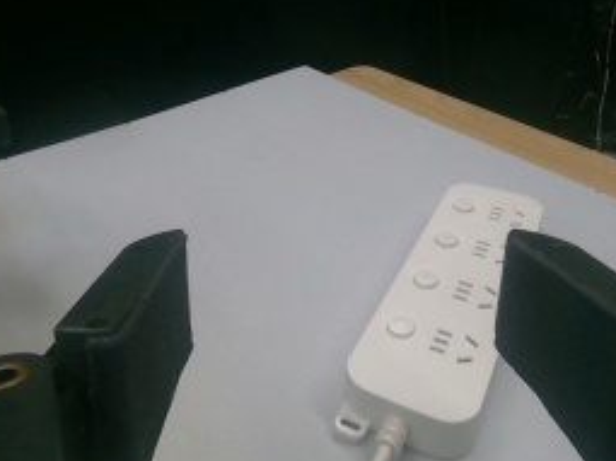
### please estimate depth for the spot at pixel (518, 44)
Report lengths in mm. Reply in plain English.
The spot at pixel (518, 44) is at a depth of 1609 mm.

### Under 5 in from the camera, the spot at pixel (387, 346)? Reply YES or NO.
NO

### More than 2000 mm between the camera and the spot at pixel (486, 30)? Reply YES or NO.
NO

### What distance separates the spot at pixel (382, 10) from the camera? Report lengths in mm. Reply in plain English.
In camera coordinates, the spot at pixel (382, 10) has a depth of 1303 mm.

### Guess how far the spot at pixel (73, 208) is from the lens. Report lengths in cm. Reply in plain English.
The spot at pixel (73, 208) appears at a camera distance of 43.6 cm.

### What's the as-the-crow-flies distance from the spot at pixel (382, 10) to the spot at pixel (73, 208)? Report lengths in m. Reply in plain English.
The distance from the spot at pixel (382, 10) to the spot at pixel (73, 208) is 1.083 m.

